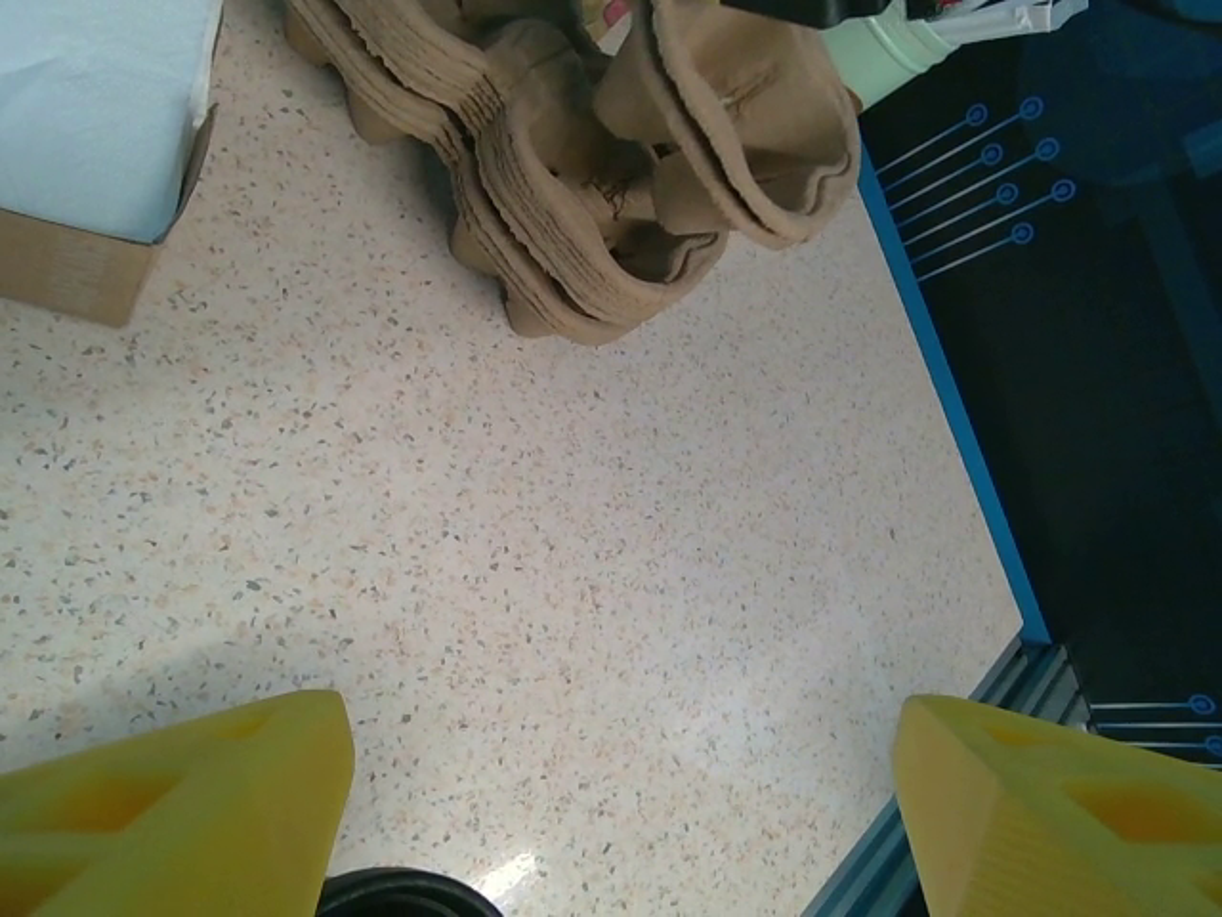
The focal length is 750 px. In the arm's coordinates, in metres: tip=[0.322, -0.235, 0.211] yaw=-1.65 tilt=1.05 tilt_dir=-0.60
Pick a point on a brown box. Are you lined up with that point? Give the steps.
Brown box: at (62, 268)
Going straight down, the gripper lands at: (211, 740)
Offset right in the image ≈ -0.073 m
Offset up in the image ≈ 0.126 m
Image right, in the arm's axes = (cos(yaw), sin(yaw)) = (cos(-1.65), sin(-1.65)) = (-0.079, -0.997)
Image up, in the arm's axes = (-sin(yaw), cos(yaw)) = (0.997, -0.079)
Move = offset right * image right + offset up * image up = -0.073 * (-0.079, -0.997) + 0.126 * (0.997, -0.079) = (0.131, 0.063) m
New position = tip + move = (0.322, -0.235) + (0.131, 0.063) = (0.453, -0.172) m
Length of the move = sqrt(0.131^2 + 0.063^2) = 0.145 m
Lined up (within 0.02 m)? 0.145 >= 0.02, so no
